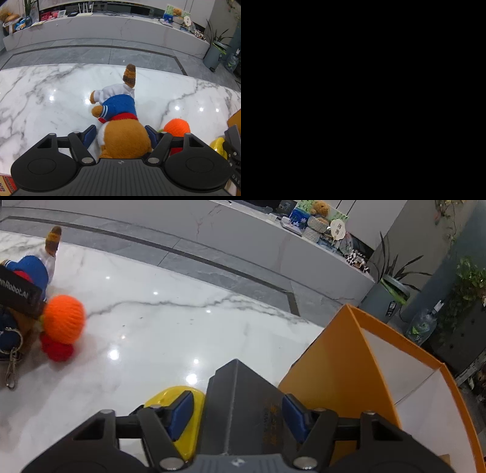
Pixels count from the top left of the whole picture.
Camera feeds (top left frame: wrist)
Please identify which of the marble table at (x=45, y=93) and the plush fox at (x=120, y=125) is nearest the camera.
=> the plush fox
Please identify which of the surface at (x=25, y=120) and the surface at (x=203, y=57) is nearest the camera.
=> the surface at (x=25, y=120)
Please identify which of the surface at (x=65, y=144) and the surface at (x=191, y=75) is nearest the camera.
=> the surface at (x=65, y=144)
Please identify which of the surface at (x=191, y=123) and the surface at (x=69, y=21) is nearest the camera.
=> the surface at (x=191, y=123)
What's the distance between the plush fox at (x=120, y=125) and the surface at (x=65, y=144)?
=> 5.5cm
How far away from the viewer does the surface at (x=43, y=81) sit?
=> 20.6cm
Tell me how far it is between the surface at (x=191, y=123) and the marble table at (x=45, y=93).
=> 29.2cm
